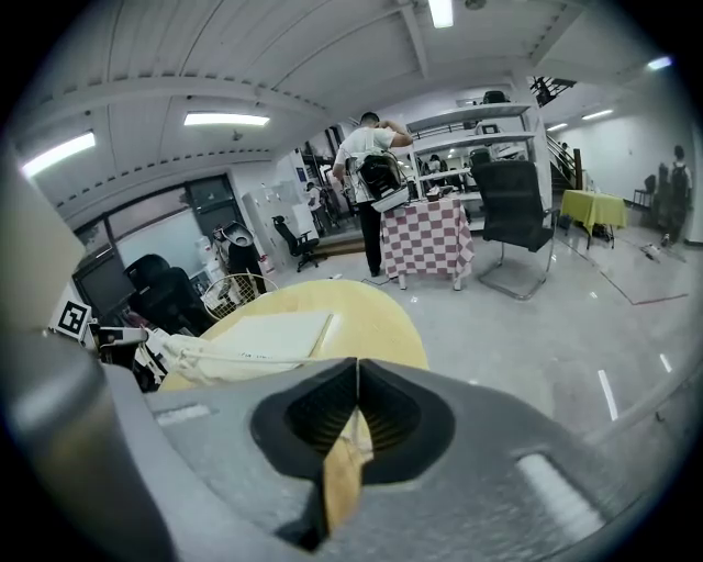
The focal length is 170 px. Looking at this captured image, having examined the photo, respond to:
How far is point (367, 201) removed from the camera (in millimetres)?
1526

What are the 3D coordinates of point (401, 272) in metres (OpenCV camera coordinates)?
(0.426, -0.038, 1.517)

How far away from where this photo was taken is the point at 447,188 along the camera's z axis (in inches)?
48.21

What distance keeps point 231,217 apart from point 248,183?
0.91m

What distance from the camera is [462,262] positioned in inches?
44.77

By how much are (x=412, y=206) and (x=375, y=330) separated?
1191 millimetres

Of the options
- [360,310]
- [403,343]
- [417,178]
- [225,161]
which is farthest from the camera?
[225,161]

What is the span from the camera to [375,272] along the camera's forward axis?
6.782 ft

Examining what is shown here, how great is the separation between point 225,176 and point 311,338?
4.68 meters

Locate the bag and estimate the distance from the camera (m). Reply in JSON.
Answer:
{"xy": [259, 338], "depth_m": 0.298}

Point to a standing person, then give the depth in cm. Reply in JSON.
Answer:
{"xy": [355, 145], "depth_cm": 132.6}

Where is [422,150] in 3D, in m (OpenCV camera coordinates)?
(0.999, -1.891, 2.052)

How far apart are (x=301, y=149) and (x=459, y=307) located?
675.6 cm

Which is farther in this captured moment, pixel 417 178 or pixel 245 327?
pixel 417 178

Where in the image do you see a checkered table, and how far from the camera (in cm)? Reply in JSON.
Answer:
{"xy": [428, 238], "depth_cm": 125.3}

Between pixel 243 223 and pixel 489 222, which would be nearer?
pixel 489 222

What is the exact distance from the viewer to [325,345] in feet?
0.84

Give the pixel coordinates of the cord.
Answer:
[247,360]

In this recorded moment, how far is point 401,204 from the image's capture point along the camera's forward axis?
1.27m

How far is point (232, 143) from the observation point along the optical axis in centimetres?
238.1

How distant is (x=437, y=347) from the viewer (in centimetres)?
97.9
